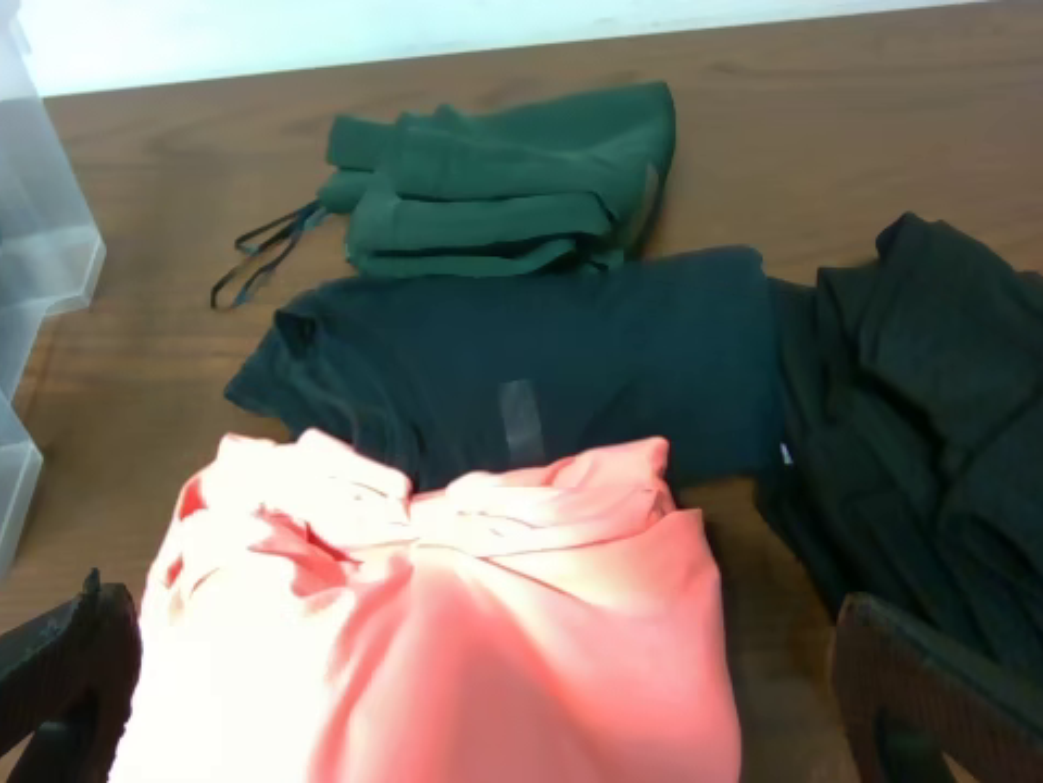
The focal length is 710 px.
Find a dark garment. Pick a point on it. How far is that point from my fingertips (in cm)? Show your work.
Where the fingertips would meet: pixel (481, 647), depth ≈ 9.5 cm
Dark garment: pixel (496, 373), depth ≈ 26.0 cm
Forward = object depth − fingertip depth = 26.0 − 9.5 = 16.5 cm
Right of the fingertips ≈ 0.5 cm
Down from the fingertips ≈ -4.1 cm
Total distance = √(forward² + right² + down²) = √(16.5² + 0.5² + (-4.1)²) = 17.0 cm
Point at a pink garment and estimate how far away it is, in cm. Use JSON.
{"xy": [461, 634], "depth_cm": 19.1}
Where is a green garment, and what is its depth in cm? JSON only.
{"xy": [520, 188], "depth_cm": 29.8}
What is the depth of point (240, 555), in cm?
19.9
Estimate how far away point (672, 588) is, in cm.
20.0
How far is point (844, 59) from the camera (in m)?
0.496
